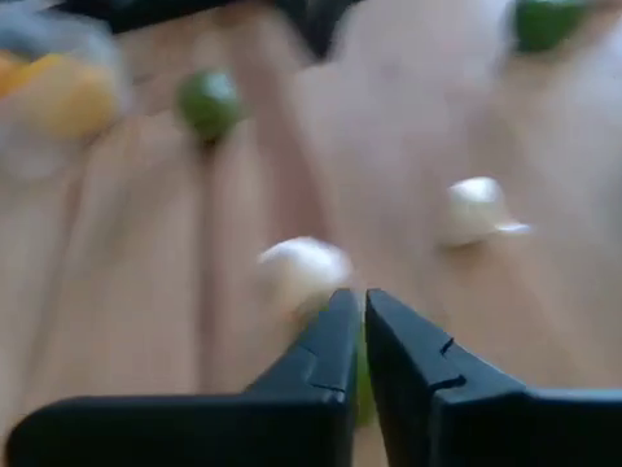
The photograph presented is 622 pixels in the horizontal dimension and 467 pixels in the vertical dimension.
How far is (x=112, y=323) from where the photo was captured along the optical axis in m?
0.246

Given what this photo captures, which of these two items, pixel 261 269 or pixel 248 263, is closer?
pixel 261 269

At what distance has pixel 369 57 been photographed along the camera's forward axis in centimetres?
35.8

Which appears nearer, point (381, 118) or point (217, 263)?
point (217, 263)

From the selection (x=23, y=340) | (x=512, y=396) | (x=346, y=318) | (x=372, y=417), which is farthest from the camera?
(x=23, y=340)

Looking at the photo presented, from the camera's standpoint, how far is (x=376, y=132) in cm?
29.8

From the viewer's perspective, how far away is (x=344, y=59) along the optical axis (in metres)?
0.364

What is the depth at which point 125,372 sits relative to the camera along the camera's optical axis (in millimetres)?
225

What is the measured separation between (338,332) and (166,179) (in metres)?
0.267

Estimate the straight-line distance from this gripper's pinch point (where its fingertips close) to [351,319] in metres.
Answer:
0.026

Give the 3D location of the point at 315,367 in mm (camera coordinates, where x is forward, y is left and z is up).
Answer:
(64, -1, -21)

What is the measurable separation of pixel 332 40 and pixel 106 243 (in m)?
0.203

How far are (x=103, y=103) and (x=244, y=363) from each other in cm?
26.4

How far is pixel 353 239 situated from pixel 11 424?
0.205 meters

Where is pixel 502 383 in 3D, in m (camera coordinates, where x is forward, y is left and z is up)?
(0.060, -0.028, -0.022)

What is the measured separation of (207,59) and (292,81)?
0.105 metres

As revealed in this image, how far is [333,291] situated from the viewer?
0.203m

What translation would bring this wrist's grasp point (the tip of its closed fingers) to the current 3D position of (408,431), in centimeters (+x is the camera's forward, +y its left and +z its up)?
(-3.9, -0.2, -1.4)

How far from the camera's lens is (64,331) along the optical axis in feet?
0.816

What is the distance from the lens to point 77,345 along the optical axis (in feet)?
0.792

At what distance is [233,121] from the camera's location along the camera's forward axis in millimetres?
318

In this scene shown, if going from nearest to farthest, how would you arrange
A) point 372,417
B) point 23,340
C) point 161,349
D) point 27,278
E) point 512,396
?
point 512,396 < point 372,417 < point 161,349 < point 23,340 < point 27,278

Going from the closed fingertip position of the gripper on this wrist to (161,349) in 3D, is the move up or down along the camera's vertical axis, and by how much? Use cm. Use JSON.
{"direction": "down", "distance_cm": 4.4}

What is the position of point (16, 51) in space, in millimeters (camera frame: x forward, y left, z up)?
(402, 277, 171)

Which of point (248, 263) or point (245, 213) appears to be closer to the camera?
point (248, 263)

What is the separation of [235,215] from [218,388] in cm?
11.1

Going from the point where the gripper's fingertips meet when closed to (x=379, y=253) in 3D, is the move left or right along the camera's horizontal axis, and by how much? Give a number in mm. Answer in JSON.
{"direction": "right", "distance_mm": 24}
